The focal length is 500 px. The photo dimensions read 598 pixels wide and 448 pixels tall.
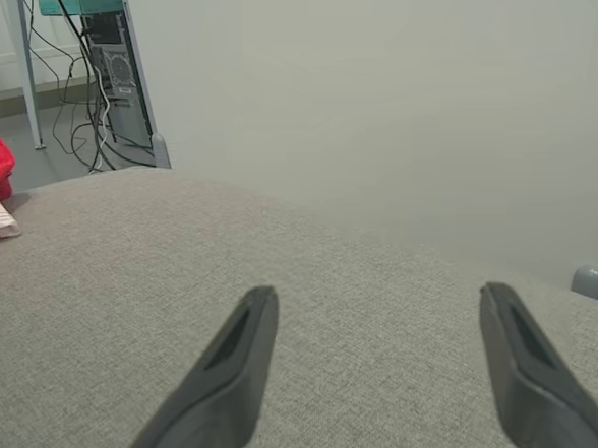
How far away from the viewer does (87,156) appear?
181.7 centimetres

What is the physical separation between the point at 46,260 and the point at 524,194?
477 mm

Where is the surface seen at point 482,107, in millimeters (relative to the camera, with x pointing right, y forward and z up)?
(211, 565, 136)

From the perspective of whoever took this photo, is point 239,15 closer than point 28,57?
Yes

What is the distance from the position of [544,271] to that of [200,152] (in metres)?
0.728

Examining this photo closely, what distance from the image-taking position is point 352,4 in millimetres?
658

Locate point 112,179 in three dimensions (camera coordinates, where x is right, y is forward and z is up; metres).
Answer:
(-0.191, 0.556, 0.045)

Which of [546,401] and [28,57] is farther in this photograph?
[28,57]

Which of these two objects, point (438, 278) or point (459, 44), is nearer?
point (438, 278)

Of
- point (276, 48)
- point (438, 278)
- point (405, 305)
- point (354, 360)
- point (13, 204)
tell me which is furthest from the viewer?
point (276, 48)

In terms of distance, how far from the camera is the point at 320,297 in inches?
11.42

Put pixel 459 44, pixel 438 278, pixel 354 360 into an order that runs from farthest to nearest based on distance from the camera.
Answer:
pixel 459 44 > pixel 438 278 > pixel 354 360

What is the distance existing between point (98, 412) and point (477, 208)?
509 millimetres

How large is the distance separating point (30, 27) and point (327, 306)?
197.1 cm

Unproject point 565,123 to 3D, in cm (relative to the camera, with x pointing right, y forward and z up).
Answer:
(28.0, 50.0, 10.7)

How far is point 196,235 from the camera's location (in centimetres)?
38.8

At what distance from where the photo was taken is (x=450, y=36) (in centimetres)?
56.8

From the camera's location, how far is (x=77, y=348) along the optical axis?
0.266m

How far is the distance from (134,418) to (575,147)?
19.12 inches

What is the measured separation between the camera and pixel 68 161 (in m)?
1.802

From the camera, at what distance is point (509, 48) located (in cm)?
52.0

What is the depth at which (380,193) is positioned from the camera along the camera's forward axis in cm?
73.1

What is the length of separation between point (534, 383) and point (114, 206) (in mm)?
438
